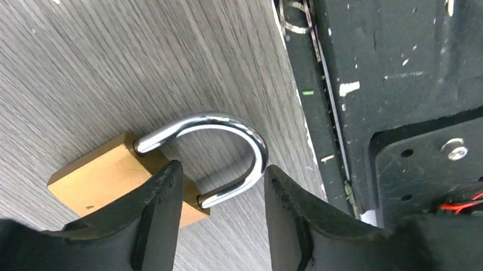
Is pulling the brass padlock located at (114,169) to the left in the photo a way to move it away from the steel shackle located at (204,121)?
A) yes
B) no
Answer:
A
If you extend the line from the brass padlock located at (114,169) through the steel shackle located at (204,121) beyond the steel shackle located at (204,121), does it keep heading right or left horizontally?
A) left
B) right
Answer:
B
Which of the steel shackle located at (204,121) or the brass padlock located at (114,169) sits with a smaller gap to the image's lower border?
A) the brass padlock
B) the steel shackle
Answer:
A
